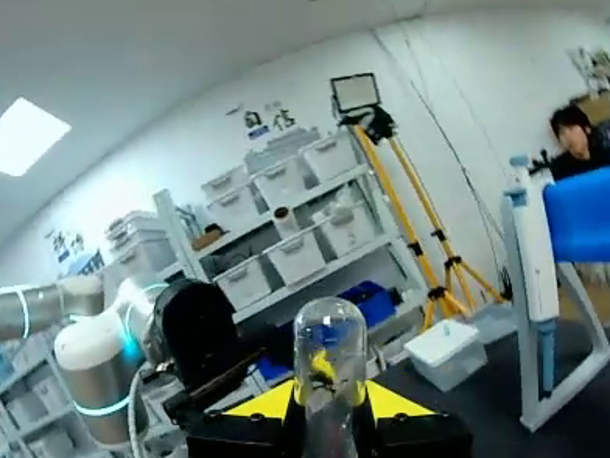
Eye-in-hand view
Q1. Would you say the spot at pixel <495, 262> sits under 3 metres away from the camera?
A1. yes

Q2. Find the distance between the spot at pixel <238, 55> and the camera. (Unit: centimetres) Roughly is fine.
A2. approx. 222 centimetres

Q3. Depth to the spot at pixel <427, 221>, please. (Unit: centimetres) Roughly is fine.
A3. approx. 229 centimetres

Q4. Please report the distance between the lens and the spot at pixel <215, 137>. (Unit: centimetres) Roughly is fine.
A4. approx. 242 centimetres

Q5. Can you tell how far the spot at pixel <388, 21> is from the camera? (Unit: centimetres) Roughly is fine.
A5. approx. 250 centimetres

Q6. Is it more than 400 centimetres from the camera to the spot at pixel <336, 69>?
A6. no

